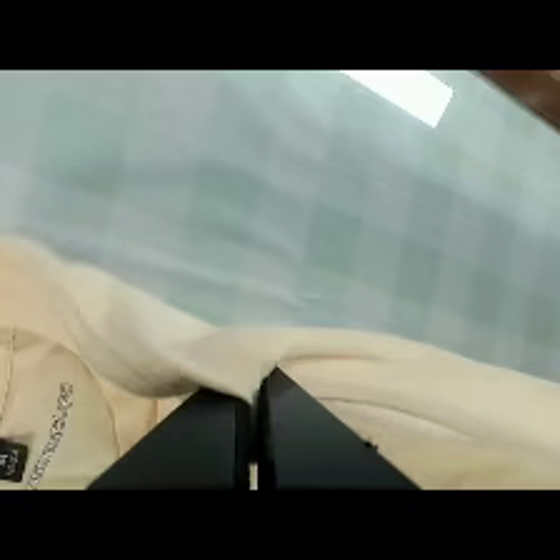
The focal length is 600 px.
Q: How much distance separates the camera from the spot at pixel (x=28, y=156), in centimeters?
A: The estimated depth of the spot at pixel (x=28, y=156) from the camera is 26.5 centimeters.
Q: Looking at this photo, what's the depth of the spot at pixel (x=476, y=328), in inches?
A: In camera coordinates, the spot at pixel (x=476, y=328) has a depth of 17.4 inches.
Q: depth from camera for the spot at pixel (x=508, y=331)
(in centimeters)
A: In camera coordinates, the spot at pixel (x=508, y=331) has a depth of 46.4 centimeters.
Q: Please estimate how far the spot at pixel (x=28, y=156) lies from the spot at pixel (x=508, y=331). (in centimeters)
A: The distance of the spot at pixel (x=28, y=156) from the spot at pixel (x=508, y=331) is about 36.7 centimeters.
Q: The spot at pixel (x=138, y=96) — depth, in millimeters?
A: From the lens, the spot at pixel (x=138, y=96) is about 292 millimeters away.
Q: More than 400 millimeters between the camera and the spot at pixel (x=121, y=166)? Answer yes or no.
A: No.
